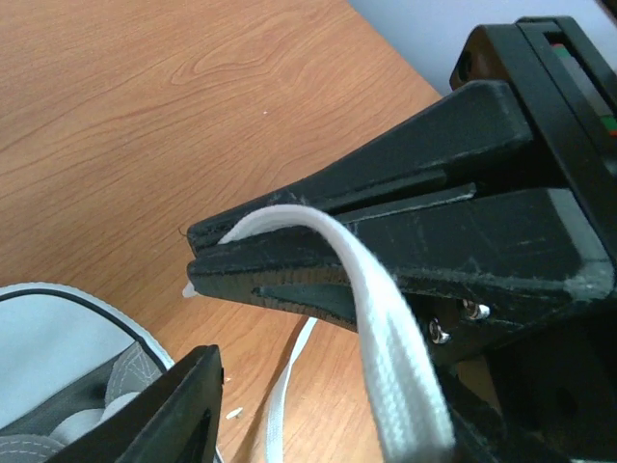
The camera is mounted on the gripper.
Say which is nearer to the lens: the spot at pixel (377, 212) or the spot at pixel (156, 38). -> The spot at pixel (377, 212) is closest.
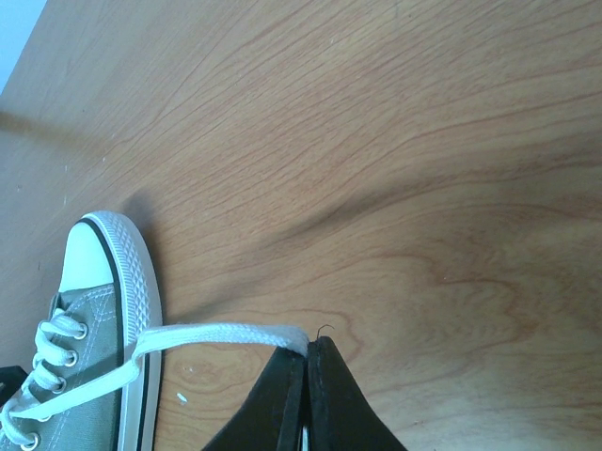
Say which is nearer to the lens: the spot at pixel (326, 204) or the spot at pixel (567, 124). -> The spot at pixel (567, 124) is closest.
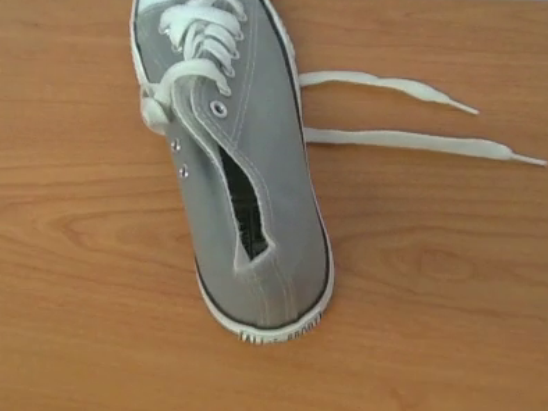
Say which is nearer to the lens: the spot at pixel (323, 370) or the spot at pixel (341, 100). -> The spot at pixel (323, 370) is closest.
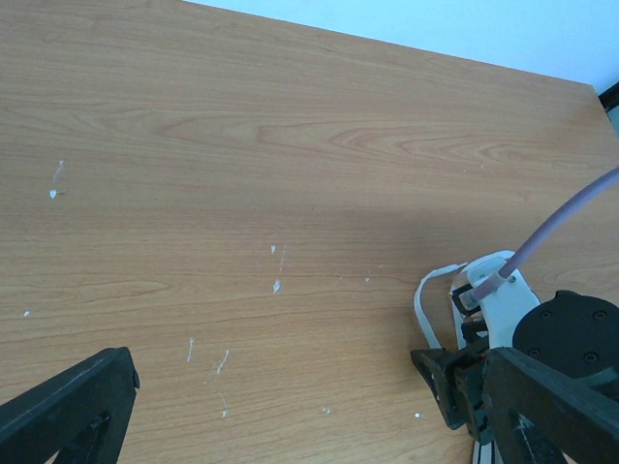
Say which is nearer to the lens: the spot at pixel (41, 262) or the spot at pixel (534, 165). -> The spot at pixel (41, 262) is closest.
